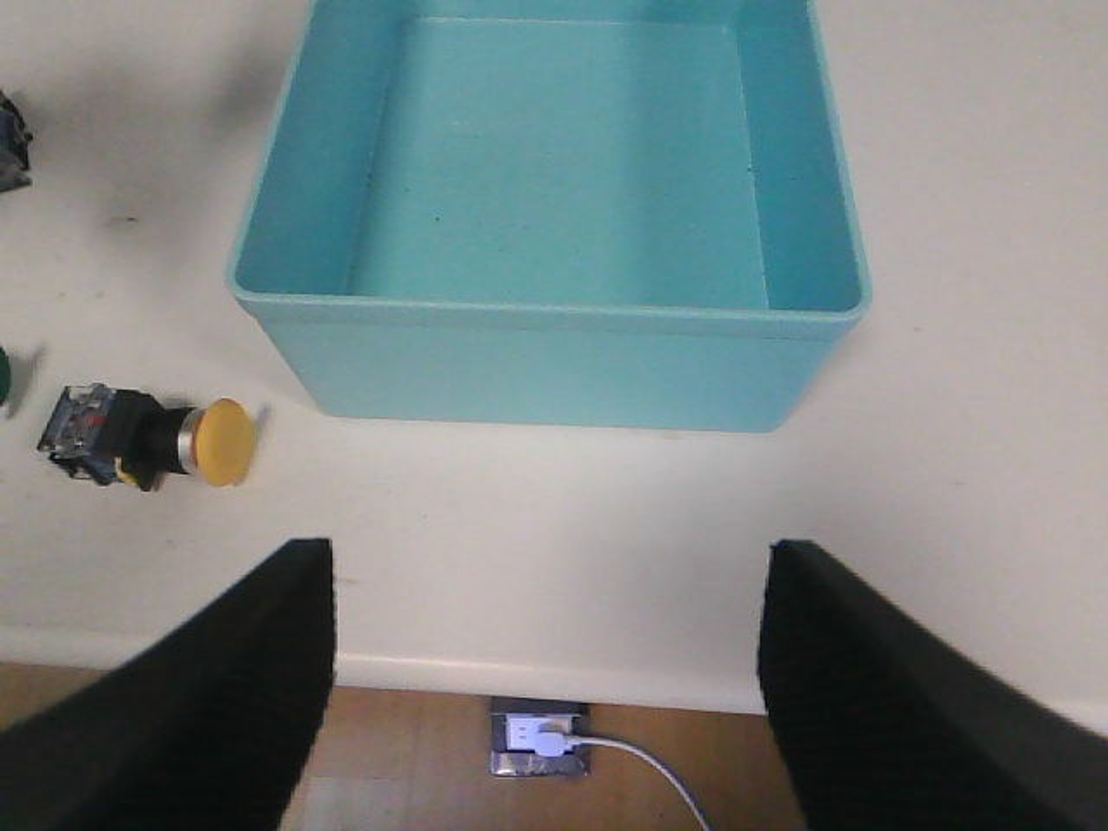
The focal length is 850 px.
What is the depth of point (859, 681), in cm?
8.7
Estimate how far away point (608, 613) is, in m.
0.353
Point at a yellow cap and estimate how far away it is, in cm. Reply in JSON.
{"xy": [220, 440], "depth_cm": 36.4}
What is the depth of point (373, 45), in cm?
48.3
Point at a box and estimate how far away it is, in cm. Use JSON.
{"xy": [541, 212], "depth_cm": 46.2}
